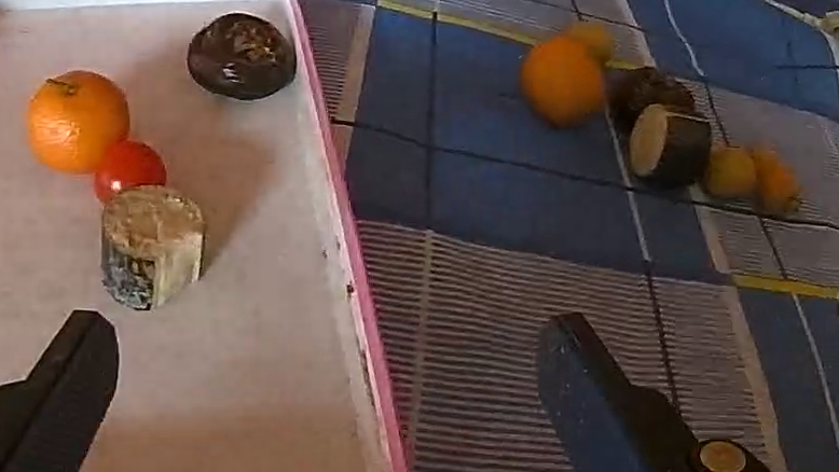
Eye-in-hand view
Q1. On the screen, which way vertically is the orange fruit at (x=79, y=122) from the pink-rimmed tray at (x=335, y=211)? Up or down?
A1. Up.

Q2. In which horizontal direction must the orange fruit at (x=79, y=122) be translated to be centred in the frame?
A2. Right.

Q3. Which way must the pink-rimmed tray at (x=335, y=211) move to reach the pale cut cylinder, left or right?
A3. Left.

Q4. In the wrist camera's frame, what's the left/right, up/down and forward/back translation from the small red tomato at (x=128, y=168) to the orange fruit at (x=79, y=122)? (in m)
A4. 0.020 m to the left, 0.016 m up and 0.004 m forward.

Q5. In the picture, does the path from the orange fruit at (x=79, y=122) to the pale cut cylinder go down or up?
A5. Down.

